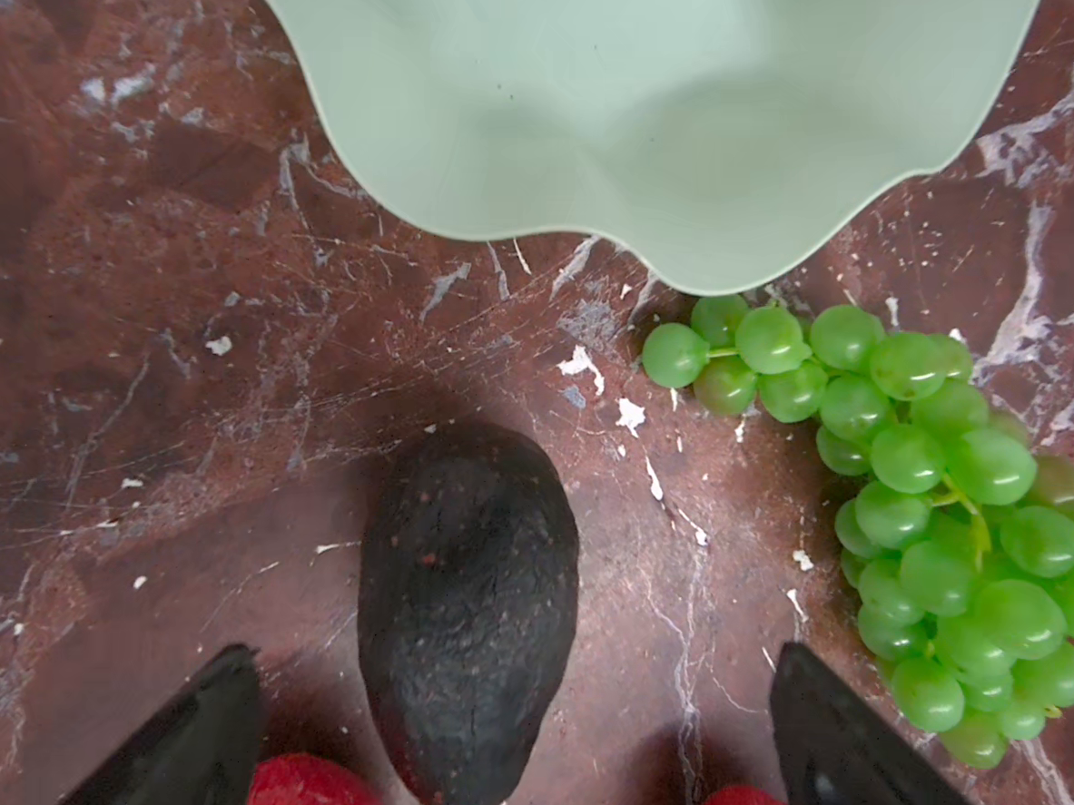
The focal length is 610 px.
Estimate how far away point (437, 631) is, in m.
0.133
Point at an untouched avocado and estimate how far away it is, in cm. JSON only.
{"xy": [465, 617], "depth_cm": 13.4}
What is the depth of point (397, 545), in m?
0.137
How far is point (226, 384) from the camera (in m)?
0.175
